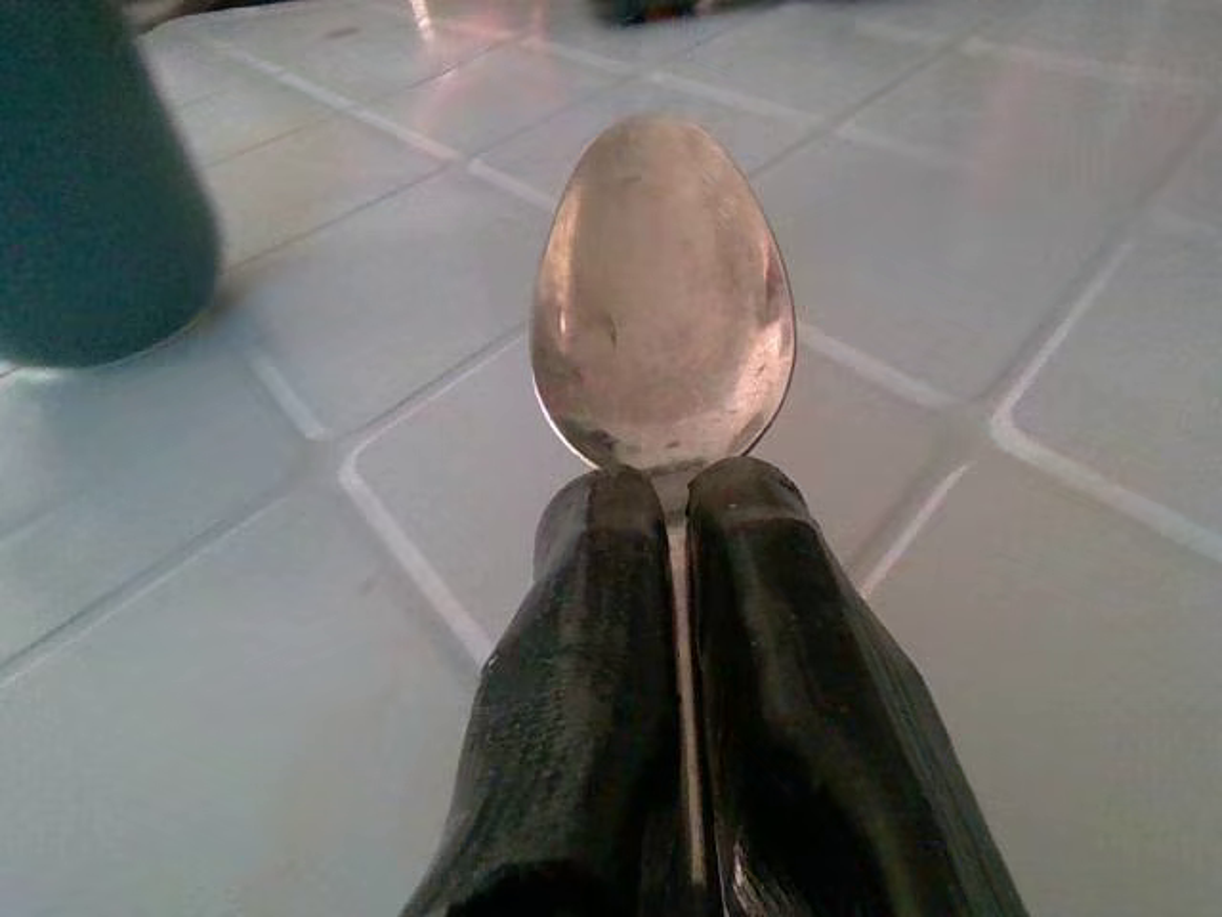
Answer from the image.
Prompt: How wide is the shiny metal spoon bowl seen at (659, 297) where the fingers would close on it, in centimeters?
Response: 4.1 centimeters.

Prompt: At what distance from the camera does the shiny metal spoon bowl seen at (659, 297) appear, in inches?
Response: 4.8 inches.

